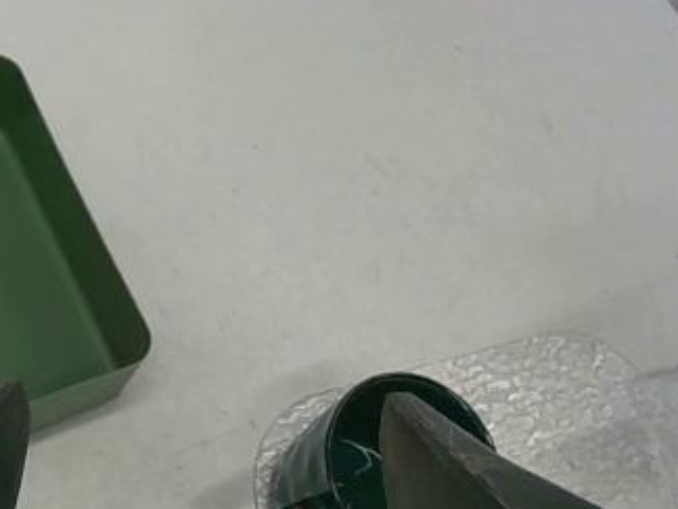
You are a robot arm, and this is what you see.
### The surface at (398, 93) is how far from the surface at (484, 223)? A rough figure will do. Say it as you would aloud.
eleven centimetres

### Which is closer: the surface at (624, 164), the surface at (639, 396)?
the surface at (639, 396)

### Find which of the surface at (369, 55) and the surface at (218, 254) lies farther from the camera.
the surface at (369, 55)

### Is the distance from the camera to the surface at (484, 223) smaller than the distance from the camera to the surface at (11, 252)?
no

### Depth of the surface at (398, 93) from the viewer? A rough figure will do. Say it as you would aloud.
sixty-one centimetres

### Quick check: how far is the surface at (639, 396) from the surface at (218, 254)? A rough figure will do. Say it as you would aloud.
twenty-three centimetres

